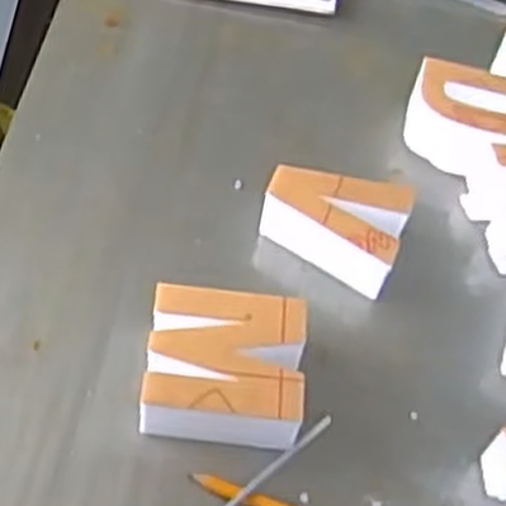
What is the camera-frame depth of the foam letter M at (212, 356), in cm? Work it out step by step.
Edges: (142, 379), (306, 379)
Actual span across the view ≈ 8.9 cm
Apparent span = 306 - 142 = 164 px
Focal length ≈ 950 px
Distance from the camera = focal length · actual span / apparent span = 950 · 8.9 / 164 = 51.6 cm
